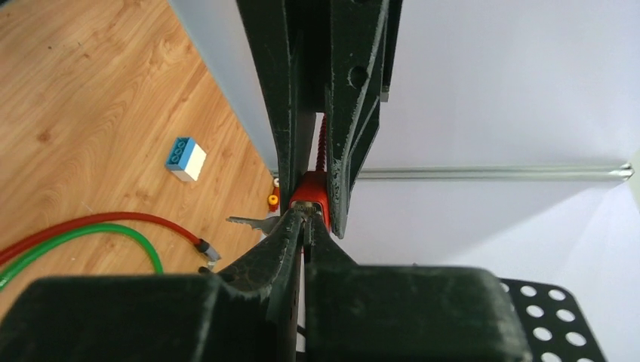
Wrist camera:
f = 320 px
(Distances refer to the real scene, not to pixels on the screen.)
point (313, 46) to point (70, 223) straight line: 0.431 m
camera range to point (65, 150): 0.416 m
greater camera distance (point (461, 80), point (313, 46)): point (461, 80)
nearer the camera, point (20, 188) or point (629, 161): point (20, 188)
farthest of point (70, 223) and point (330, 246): point (70, 223)
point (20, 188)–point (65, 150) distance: 0.069 m
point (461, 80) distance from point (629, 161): 0.496 m
